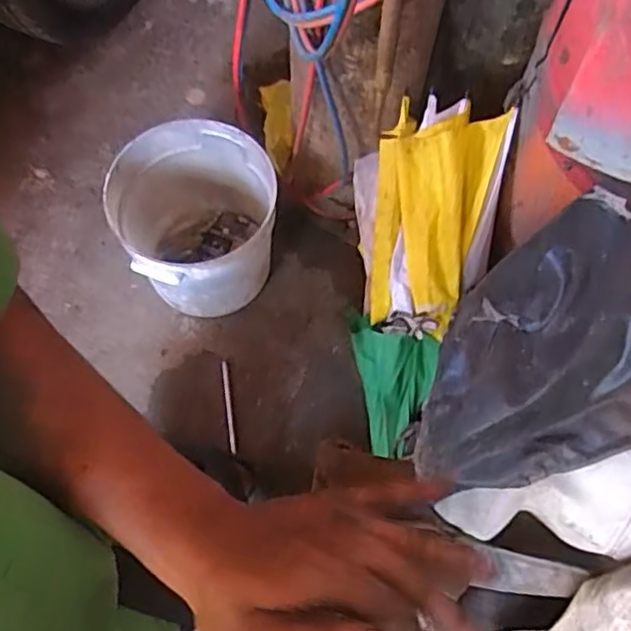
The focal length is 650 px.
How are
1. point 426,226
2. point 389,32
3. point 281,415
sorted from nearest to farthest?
point 389,32 → point 426,226 → point 281,415

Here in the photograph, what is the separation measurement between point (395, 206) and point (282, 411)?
0.481 meters

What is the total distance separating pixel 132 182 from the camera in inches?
50.62

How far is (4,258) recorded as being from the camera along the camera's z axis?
1.061 feet

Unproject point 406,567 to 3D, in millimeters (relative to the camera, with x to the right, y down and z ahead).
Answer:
(45, 126, 324)

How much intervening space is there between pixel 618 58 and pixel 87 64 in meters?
1.548

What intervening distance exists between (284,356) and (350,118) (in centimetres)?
51.5

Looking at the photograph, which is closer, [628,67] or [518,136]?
[628,67]

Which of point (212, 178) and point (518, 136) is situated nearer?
point (518, 136)

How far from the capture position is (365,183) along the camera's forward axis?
1.333m

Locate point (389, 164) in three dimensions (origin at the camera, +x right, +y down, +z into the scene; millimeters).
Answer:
(133, -272, 1169)

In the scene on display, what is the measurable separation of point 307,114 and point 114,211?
419 mm

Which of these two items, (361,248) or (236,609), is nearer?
(236,609)

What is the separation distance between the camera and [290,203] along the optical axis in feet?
4.993

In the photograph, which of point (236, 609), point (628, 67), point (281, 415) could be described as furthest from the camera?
point (281, 415)

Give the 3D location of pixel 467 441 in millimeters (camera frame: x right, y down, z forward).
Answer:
(184, 153, 785)

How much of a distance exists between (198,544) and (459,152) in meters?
0.912

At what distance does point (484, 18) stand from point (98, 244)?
0.950 meters

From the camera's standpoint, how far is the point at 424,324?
1146 millimetres

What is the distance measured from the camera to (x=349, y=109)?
1.166m

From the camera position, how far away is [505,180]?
1045mm

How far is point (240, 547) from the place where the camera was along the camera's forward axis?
1.030 ft

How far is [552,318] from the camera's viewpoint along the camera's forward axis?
2.487 ft
